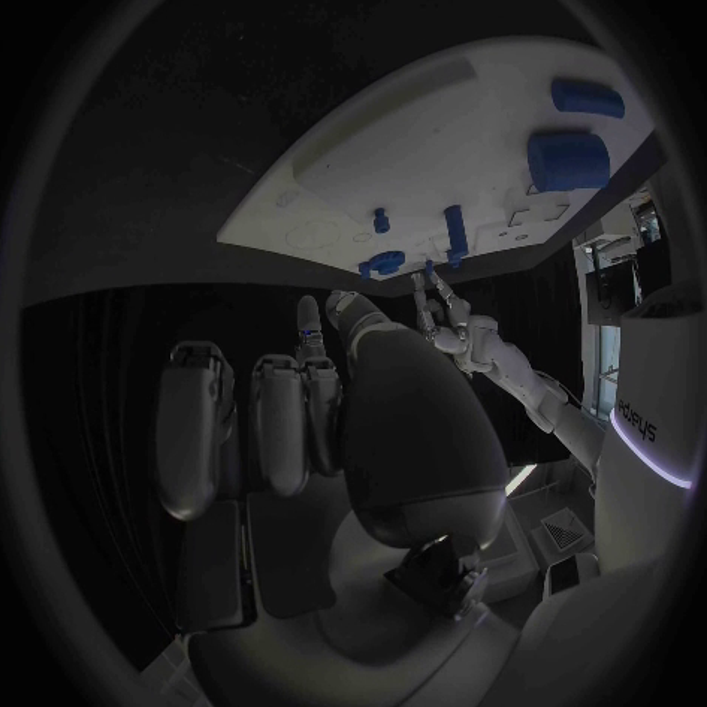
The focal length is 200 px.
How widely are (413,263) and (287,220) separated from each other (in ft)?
0.95

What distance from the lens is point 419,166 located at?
0.10 meters

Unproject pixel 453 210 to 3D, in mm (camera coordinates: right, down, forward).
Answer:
(92, -104, 152)

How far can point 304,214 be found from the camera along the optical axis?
0.16 metres

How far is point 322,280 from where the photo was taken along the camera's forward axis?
0.40 m

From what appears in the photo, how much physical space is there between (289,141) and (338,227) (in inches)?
4.31

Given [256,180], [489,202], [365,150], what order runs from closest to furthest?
[365,150]
[256,180]
[489,202]

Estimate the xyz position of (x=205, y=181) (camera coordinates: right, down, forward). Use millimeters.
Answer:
(-101, -94, 95)

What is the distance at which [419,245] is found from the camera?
28.4 cm

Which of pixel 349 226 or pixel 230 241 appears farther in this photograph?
pixel 349 226

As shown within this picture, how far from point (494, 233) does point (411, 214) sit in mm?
170

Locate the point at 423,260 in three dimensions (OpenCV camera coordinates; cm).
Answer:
(13.8, -14.6, 36.5)

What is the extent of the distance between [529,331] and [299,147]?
1.48 metres

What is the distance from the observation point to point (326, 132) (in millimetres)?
84

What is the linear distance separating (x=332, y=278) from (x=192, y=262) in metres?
0.27

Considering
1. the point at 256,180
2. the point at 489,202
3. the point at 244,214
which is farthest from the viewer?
the point at 489,202

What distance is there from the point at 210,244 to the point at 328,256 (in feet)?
0.51

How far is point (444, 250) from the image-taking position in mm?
291

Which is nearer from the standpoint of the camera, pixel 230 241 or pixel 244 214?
pixel 244 214

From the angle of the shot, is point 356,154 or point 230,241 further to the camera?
point 230,241

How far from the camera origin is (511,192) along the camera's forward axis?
13.8cm

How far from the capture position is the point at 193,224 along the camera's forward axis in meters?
0.13

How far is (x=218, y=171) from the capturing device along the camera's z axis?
93mm
